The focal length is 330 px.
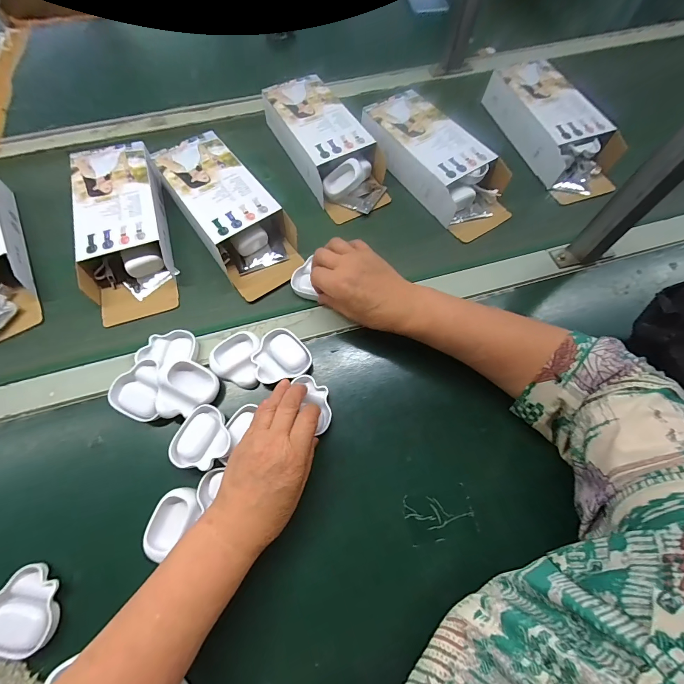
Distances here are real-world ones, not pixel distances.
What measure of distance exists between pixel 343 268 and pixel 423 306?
9.1 centimetres

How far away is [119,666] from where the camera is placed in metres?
0.214

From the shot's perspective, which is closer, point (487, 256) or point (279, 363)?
point (279, 363)

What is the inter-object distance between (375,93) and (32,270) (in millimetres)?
588

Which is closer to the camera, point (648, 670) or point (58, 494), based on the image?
point (648, 670)

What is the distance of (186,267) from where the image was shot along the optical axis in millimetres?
447

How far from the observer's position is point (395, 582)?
0.313m

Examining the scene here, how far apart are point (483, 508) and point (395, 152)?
0.458 meters

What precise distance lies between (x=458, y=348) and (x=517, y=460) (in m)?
0.135

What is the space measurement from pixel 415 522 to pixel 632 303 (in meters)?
0.370

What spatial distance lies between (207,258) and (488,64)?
1.915 ft

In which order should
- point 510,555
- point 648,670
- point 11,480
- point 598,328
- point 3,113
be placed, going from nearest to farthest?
point 648,670
point 510,555
point 11,480
point 598,328
point 3,113

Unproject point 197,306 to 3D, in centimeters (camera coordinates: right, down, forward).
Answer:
(-18.5, -4.6, 42.5)

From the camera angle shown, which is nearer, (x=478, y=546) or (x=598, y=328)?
(x=478, y=546)

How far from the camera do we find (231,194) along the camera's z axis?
425 mm

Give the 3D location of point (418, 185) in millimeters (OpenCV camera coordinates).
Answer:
(106, -219, 464)

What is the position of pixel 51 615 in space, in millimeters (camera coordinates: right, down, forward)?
(-252, 238, 288)

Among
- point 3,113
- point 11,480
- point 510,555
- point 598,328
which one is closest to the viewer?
point 510,555

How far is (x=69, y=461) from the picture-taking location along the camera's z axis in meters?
0.348

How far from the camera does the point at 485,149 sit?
0.446 meters

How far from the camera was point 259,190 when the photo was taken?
1.402ft

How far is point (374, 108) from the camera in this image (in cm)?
48.3

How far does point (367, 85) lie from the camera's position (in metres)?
0.577
